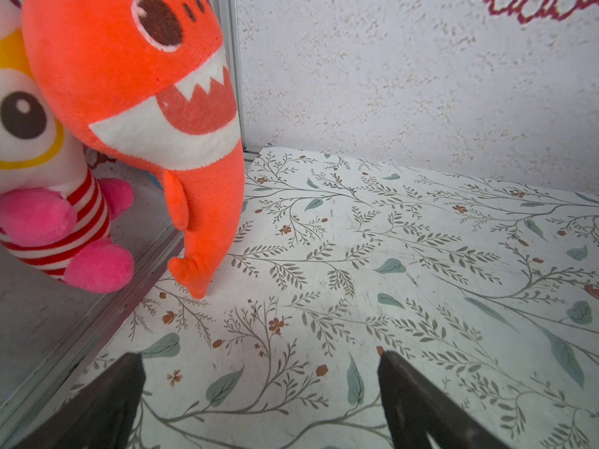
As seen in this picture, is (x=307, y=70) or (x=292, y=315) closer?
(x=292, y=315)

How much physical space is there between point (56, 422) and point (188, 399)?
0.439 feet

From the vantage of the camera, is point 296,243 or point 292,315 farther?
point 296,243

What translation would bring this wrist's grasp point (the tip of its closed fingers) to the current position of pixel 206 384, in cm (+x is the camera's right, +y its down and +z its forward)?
(-5.7, 5.9, 8.1)

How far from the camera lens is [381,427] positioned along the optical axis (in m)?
0.168

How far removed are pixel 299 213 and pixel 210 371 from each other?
19.0cm

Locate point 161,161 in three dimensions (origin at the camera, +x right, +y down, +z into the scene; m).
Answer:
(-0.086, -0.036, 0.147)

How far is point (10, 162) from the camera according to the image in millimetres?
112

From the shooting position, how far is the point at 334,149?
466 millimetres

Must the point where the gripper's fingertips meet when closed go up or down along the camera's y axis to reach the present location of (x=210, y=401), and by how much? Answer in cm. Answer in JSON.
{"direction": "down", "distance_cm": 6.5}

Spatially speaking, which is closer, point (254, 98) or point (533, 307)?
point (533, 307)

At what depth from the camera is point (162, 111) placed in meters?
0.126

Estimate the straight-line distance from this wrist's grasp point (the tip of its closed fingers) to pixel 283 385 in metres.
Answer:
0.103

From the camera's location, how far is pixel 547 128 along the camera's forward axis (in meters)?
0.365

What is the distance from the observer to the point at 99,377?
0.075 metres

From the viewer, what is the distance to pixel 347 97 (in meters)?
0.414

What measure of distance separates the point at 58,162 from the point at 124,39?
82 mm

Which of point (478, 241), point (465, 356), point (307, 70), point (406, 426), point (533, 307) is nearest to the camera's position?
point (406, 426)

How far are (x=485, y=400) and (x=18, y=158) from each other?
0.311 m

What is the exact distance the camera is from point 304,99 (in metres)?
0.435

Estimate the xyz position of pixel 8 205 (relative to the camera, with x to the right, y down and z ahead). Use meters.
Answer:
(-0.163, -0.010, 0.124)

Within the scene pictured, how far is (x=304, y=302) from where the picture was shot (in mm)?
228

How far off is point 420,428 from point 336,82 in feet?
1.402

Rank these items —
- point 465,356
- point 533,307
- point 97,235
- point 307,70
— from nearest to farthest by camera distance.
point 97,235 < point 465,356 < point 533,307 < point 307,70

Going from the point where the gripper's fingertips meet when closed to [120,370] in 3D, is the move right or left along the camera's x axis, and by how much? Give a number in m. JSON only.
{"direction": "left", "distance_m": 0.049}

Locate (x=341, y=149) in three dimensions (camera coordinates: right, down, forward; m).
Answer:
(0.073, -0.127, 0.462)

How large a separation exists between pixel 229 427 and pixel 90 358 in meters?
0.128
